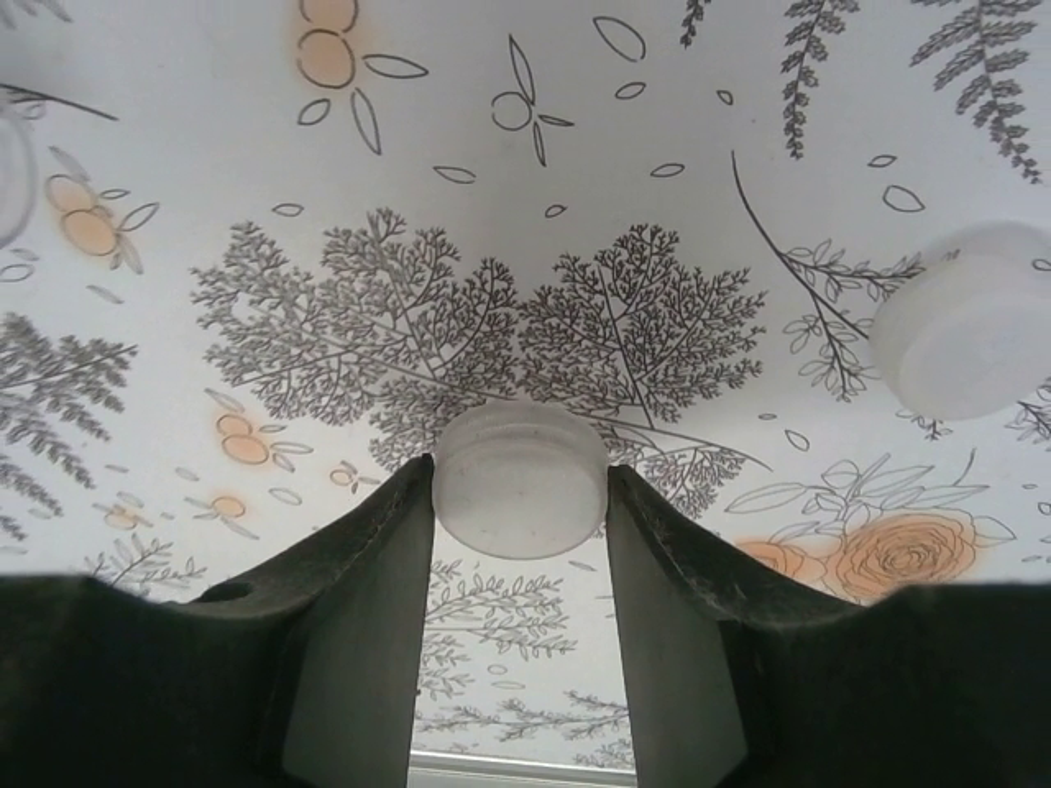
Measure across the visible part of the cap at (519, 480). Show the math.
Physical size: about 3.7 cm
Endpoints: (519, 401), (519, 558)
Size in pixels = 558 - 401 = 157 px
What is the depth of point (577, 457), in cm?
13.5
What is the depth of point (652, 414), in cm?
15.1
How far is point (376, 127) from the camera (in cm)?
11.3
